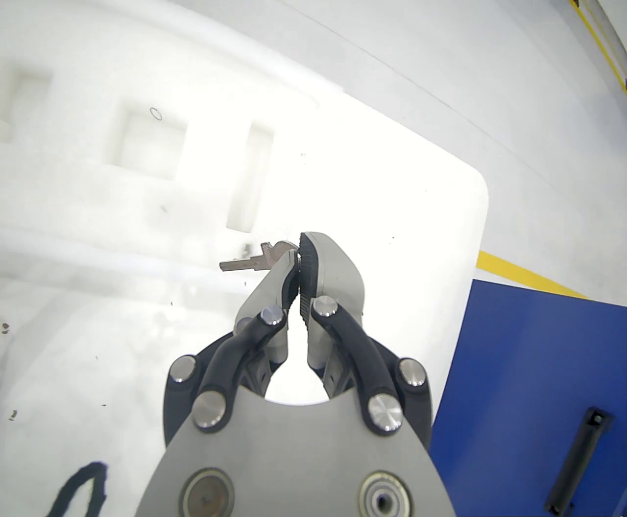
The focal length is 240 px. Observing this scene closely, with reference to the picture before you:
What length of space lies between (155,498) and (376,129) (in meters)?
0.330

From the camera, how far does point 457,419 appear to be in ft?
1.197

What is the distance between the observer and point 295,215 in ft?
0.734

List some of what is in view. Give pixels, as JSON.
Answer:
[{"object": "key", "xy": [244, 262]}]

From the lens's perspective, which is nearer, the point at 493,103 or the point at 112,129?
the point at 112,129

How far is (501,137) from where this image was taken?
4.069ft

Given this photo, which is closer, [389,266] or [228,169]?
[228,169]

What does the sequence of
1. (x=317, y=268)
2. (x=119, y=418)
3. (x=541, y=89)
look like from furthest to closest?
(x=541, y=89) > (x=119, y=418) > (x=317, y=268)

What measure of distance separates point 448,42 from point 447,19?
0.128 meters

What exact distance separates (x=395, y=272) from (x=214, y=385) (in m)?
0.285

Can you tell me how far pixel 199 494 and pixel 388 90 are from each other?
49.73 inches

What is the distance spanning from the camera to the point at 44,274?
18.2 centimetres

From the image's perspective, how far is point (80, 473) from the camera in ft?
0.647

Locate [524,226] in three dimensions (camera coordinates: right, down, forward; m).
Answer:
(1.394, -0.153, 1.372)

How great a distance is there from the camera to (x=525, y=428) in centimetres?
28.6

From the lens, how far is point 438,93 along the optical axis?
3.514ft

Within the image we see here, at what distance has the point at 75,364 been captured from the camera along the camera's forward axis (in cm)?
19.4

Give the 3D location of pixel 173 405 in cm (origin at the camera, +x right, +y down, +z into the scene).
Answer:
(-3.6, 4.3, 6.3)
